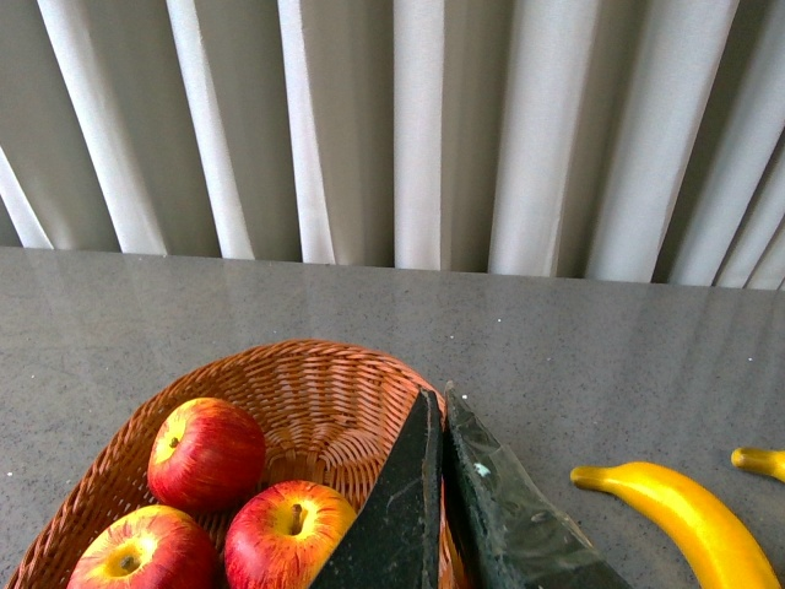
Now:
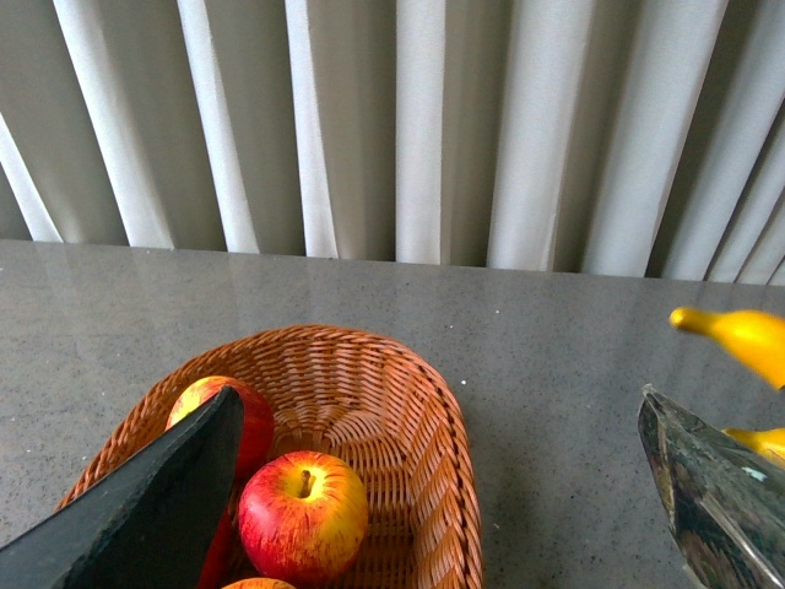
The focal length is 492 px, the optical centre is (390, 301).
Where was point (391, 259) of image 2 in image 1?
[390, 265]
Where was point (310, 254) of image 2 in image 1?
[307, 260]
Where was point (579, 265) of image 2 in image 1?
[584, 269]
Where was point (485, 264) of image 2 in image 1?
[486, 269]
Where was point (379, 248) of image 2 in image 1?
[378, 251]
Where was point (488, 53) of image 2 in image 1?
[489, 52]
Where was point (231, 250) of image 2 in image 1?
[225, 257]
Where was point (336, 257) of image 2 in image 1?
[333, 262]
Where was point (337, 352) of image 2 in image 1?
[333, 369]
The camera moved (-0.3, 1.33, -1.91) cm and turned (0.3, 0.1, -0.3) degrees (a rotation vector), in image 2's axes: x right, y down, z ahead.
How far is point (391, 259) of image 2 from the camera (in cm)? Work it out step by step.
Same point in image 1: (390, 265)
Lens distortion: small
Corrected for the turn = (390, 265) rotated by (-0.3, -0.1, 0.3) degrees = (389, 268)
Disparity in y = 268 - 259 = 9 px, too small to triangulate
Depth by eye: about 73.6 cm
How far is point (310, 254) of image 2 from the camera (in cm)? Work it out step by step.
Same point in image 1: (307, 260)
Lens distortion: small
Corrected for the turn = (307, 260) rotated by (-0.3, -0.1, 0.3) degrees = (306, 262)
Disparity in y = 262 - 254 = 8 px, too small to triangulate
Depth by eye: about 70.8 cm
